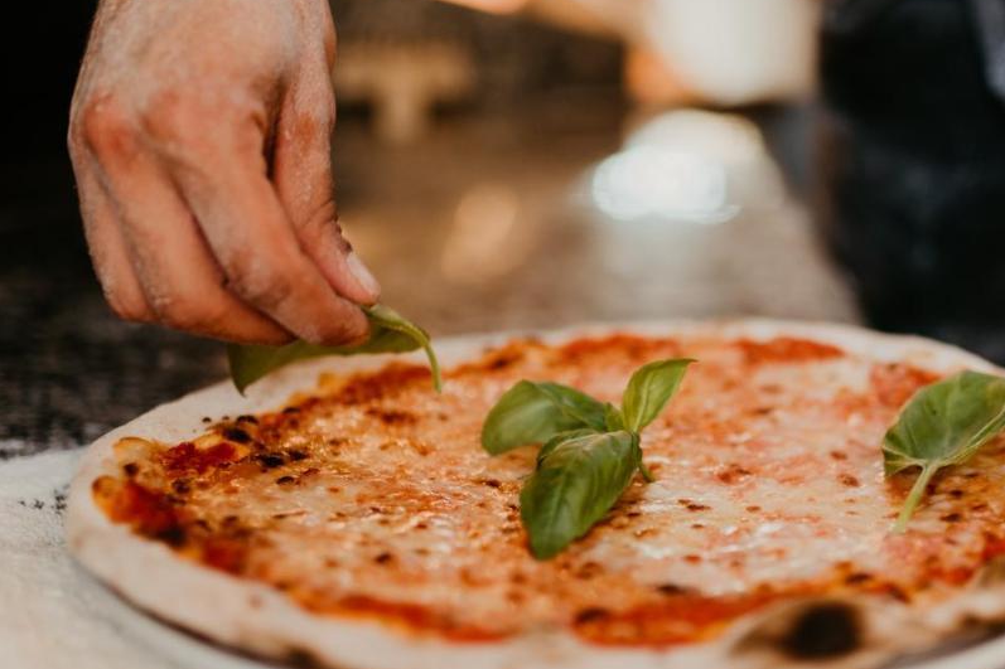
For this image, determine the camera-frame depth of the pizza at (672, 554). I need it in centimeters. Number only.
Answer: 57.3
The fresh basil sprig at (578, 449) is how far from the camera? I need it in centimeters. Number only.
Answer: 57.5
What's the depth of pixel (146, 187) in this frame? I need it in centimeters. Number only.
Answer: 57.1
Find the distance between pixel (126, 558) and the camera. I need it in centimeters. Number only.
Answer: 52.8
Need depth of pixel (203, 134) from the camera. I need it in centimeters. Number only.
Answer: 56.3
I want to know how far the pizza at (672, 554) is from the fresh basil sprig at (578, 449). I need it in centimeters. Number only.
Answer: 4.2
